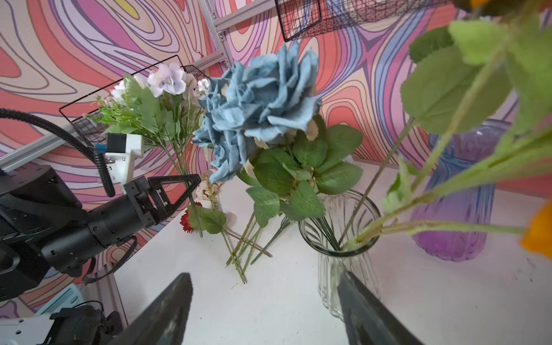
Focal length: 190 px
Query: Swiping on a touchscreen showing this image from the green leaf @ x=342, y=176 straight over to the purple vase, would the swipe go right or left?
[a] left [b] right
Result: b
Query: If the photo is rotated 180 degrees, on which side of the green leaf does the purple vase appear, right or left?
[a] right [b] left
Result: b
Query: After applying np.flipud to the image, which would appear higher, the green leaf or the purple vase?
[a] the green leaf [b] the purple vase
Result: b
